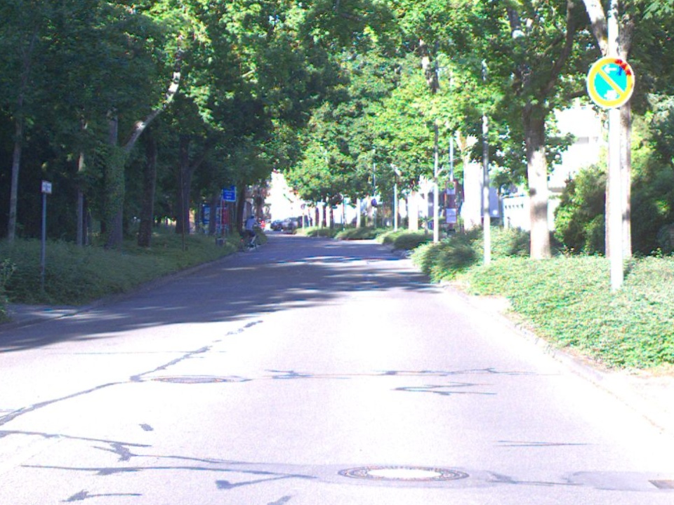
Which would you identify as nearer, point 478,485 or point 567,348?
point 478,485

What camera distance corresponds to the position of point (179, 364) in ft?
80.9

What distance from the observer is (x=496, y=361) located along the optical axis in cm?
2566

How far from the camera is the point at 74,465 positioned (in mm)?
14325

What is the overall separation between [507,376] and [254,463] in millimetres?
8993

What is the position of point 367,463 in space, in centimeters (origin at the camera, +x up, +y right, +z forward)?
(-130, 19, 1497)

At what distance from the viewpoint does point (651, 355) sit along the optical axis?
2288 cm

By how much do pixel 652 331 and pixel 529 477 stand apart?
29.8 feet

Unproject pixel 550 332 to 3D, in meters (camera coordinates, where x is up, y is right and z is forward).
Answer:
(-1.03, 2.76, 31.05)

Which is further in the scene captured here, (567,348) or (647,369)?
(567,348)

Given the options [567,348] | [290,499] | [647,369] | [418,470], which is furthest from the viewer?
[567,348]

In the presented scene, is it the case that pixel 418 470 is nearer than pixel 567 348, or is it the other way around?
pixel 418 470

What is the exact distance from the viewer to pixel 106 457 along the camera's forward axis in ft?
48.8

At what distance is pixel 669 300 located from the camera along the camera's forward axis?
24237mm

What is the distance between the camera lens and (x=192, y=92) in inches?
2691

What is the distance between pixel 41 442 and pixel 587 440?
389cm

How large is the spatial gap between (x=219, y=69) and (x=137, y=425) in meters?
51.8

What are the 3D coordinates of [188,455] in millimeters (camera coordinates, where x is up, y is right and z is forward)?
(-1270, -932, 15121)

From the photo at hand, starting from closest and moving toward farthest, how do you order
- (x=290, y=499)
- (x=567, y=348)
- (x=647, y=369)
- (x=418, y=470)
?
(x=290, y=499), (x=418, y=470), (x=647, y=369), (x=567, y=348)

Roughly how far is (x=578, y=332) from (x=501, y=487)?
14750 mm

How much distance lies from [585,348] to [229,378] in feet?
18.9

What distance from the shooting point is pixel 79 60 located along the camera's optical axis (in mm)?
47638

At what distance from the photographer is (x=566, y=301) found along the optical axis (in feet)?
101
